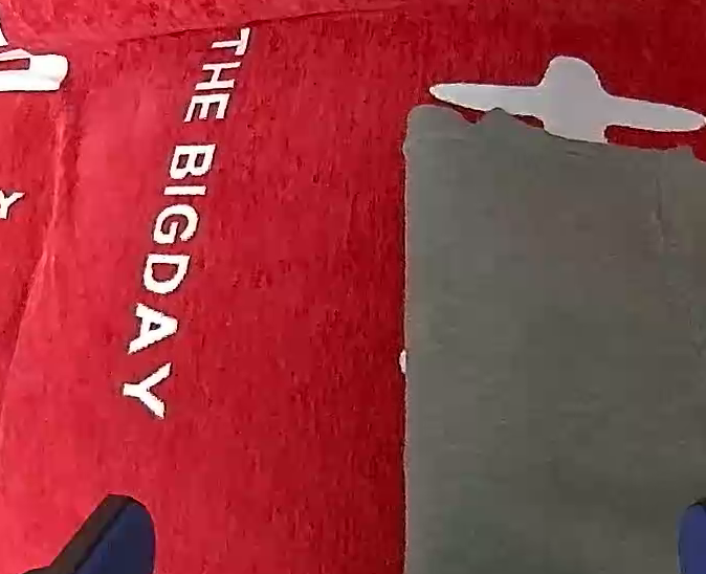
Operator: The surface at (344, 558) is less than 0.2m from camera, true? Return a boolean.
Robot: false
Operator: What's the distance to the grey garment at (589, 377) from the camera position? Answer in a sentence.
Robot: From the viewpoint of this photo, the grey garment at (589, 377) is 0.291m away.
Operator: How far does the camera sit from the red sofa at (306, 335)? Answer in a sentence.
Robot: The camera's distance to the red sofa at (306, 335) comes out to 0.378m.
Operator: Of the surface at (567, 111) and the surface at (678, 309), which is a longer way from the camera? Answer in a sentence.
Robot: Of the surface at (567, 111) and the surface at (678, 309), the one with the larger depth is the surface at (567, 111).
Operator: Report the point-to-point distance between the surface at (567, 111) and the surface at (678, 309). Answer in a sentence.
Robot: As the crow flies, the surface at (567, 111) to the surface at (678, 309) is 0.163m.
